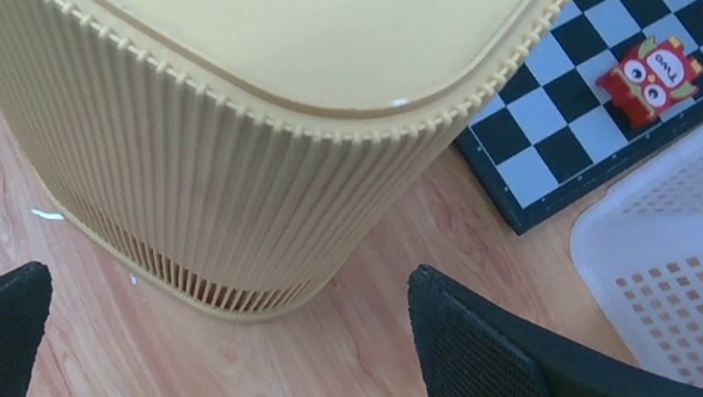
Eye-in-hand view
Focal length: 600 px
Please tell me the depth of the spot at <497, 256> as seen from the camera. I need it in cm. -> about 47.3 cm
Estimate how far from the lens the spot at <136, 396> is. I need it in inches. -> about 15.0 in
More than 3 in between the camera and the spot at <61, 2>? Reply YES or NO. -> YES
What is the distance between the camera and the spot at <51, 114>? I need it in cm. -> about 20.1 cm
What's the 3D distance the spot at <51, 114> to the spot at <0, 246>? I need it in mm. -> about 232 mm
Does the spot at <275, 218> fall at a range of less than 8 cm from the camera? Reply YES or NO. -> NO
